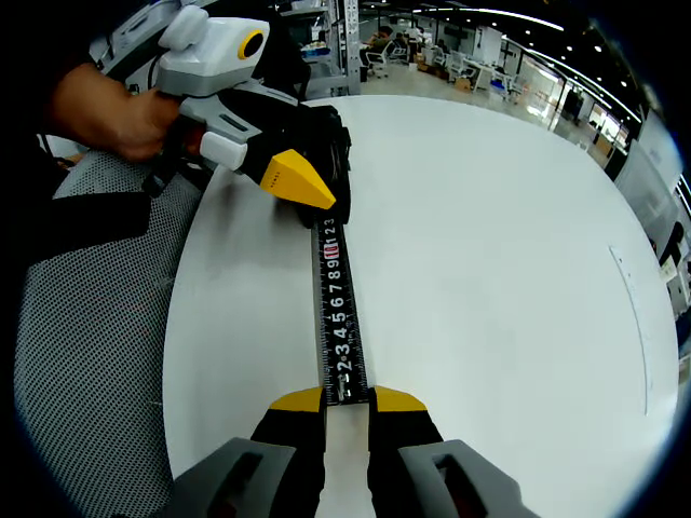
Query: Is it the spot at pixel x=315, y=323 or the blade located at x=336, y=313 that's closer to the camera?
Result: the blade located at x=336, y=313
Query: Find the distance between the spot at pixel x=487, y=148 and the camera.
Result: approximately 25.5 cm
Query: For this image, determine the depth of the spot at pixel x=175, y=187.
Result: approximately 20.9 cm
Query: Check: the spot at pixel x=457, y=190 nearer than 40 cm to camera?
Result: yes
Query: Tell me whether the spot at pixel x=222, y=411 is closer to the camera than the spot at pixel x=504, y=327.
Result: yes
Query: Could you estimate how far the spot at pixel x=323, y=235 is from the camera?
Result: approximately 16.3 cm
